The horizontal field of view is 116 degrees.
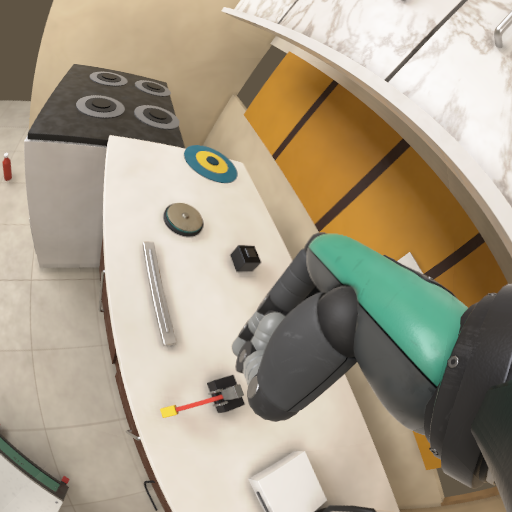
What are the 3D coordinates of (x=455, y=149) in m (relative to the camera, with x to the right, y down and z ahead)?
(0.298, -0.159, 0.269)

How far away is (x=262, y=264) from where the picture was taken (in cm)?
78.8

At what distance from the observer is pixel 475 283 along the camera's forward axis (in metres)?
0.64

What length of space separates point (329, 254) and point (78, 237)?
1.32 metres

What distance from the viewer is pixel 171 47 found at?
133.7 centimetres

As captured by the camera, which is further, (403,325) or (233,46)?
(233,46)

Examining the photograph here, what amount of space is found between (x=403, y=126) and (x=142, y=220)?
1116mm

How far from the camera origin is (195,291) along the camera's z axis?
59.7 centimetres

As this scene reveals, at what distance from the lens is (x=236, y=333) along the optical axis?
591mm

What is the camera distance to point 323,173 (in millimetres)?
1156

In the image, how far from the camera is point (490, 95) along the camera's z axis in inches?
8.83

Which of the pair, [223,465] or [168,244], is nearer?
[223,465]

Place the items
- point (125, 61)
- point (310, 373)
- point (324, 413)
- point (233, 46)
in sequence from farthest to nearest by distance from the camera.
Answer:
point (233, 46) → point (125, 61) → point (324, 413) → point (310, 373)

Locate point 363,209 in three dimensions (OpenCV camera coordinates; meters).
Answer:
(0.460, -0.199, 0.999)

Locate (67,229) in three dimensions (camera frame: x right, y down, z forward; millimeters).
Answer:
(-909, -128, 974)

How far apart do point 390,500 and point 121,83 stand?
218.6cm

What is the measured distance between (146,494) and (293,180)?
5.947 feet

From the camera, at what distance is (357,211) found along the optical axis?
1.02m

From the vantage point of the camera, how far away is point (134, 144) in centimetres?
77.6

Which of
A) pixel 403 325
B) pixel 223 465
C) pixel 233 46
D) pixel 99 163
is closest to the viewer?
pixel 403 325

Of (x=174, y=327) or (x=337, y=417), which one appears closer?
(x=174, y=327)

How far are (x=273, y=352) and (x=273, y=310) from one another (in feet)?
0.24

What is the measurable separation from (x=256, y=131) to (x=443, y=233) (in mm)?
1298
